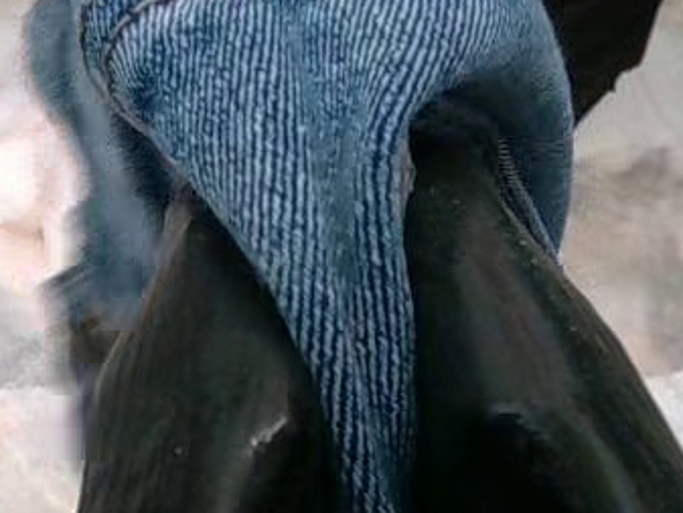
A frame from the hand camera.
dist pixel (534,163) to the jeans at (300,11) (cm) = 3.4
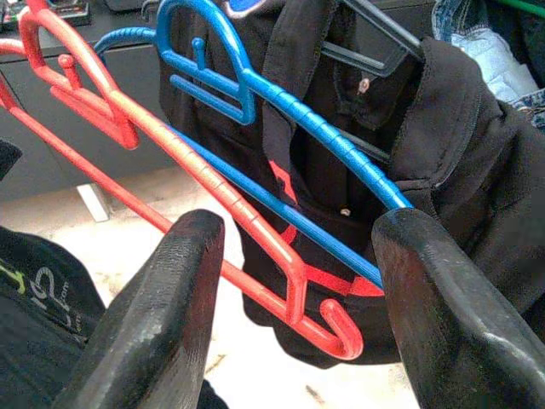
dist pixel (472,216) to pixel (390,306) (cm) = 14.2
